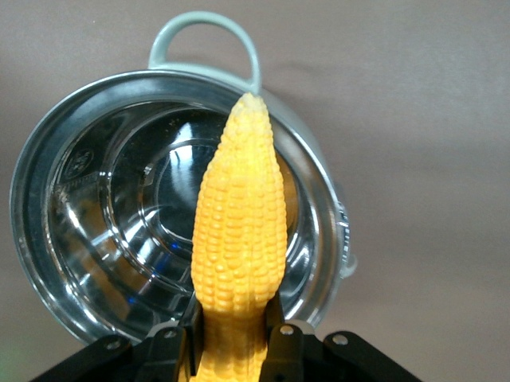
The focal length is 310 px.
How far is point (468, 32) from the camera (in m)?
0.271
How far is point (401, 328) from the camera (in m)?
0.364
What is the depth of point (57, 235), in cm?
21.0
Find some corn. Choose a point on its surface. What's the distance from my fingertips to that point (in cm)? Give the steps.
Where the fingertips would meet: at (236, 304), depth ~ 16.4 cm
Corn: at (240, 231), depth ~ 13.4 cm
Ahead = object depth - fingertip depth = 13.4 - 16.4 = -3.0 cm
Right of the fingertips ~ 0.4 cm
Down from the fingertips ~ -4.3 cm
Straight-line distance = sqrt(ahead**2 + right**2 + down**2) = sqrt((-3.0)**2 + 0.4**2 + (-4.3)**2) = 5.3 cm
